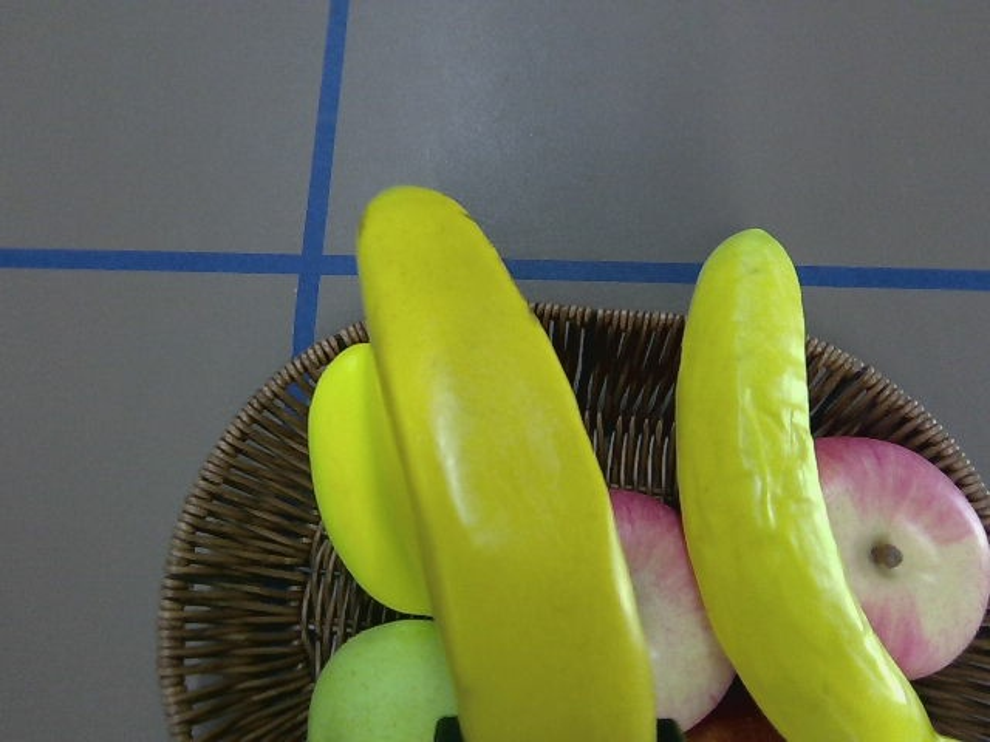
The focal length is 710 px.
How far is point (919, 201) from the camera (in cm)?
34.4
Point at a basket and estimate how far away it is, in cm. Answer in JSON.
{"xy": [263, 602], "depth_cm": 28.8}
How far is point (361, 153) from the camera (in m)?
0.355
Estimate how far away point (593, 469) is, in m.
0.146
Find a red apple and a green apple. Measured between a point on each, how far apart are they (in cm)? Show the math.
Red apple: pixel (908, 532), depth ≈ 22.7 cm
Green apple: pixel (382, 688), depth ≈ 23.4 cm
Gap in the image plane ≈ 17.7 cm
Depth gap = 23.4 − 22.7 = 0.7 cm
Straight-line distance = √(gap in the image plane² + depth gap²) = √(17.7² + 0.7²) = 17.7 cm
